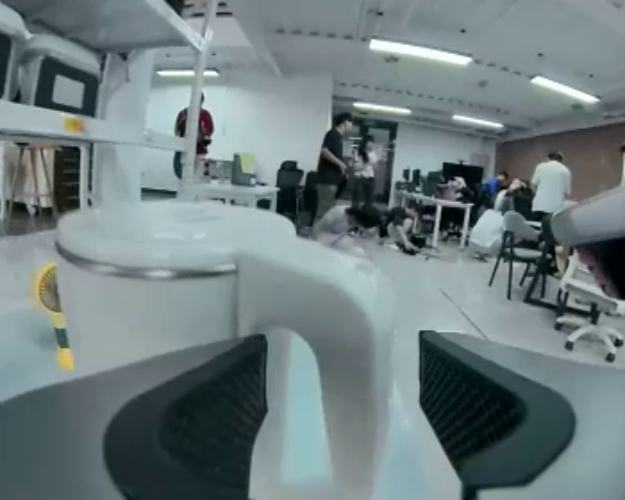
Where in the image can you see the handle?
[345, 331]

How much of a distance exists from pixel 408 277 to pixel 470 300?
711mm

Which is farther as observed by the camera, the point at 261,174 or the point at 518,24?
the point at 261,174

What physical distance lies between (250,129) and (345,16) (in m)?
2.543

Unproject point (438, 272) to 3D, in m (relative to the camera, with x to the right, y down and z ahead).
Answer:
(1.457, 0.297, 2.976)

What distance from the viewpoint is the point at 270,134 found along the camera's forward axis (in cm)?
441.4

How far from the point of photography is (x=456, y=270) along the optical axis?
3034 millimetres

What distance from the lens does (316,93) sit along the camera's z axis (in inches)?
162.59

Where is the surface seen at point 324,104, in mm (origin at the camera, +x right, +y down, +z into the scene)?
(159, -2476, 4170)

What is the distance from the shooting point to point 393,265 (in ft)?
10.402

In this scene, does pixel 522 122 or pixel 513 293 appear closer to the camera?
pixel 513 293

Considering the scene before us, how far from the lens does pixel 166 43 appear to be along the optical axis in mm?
846

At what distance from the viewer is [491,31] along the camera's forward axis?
2025 millimetres

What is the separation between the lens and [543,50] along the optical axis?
6.641 feet

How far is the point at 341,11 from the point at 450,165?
10.291 ft

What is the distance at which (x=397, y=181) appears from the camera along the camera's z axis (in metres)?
4.507

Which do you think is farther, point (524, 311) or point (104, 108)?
point (524, 311)

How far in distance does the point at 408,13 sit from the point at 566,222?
3228 millimetres
